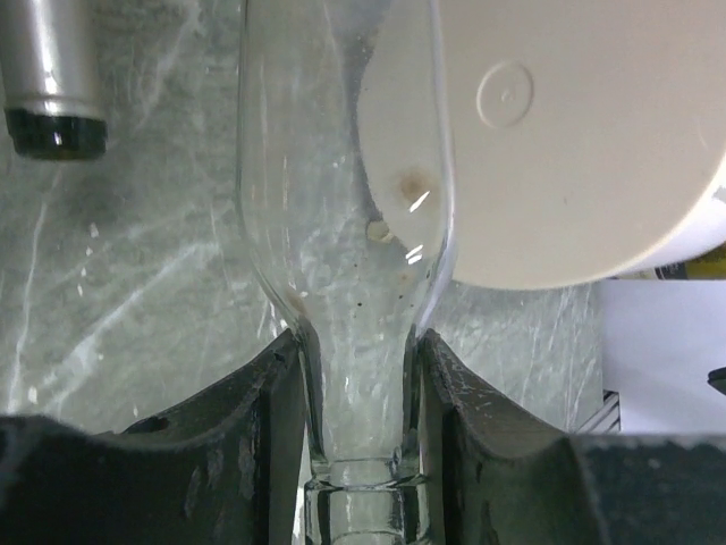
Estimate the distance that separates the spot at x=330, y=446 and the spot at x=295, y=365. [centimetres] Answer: 2.5 cm
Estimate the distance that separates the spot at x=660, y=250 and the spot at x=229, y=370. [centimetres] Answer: 25.0 cm
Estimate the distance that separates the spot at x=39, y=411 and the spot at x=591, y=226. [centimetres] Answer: 28.6 cm
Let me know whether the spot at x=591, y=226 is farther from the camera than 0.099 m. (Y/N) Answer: Y
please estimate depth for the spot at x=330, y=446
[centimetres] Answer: 12.3 cm
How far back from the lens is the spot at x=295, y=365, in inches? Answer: 4.5 in
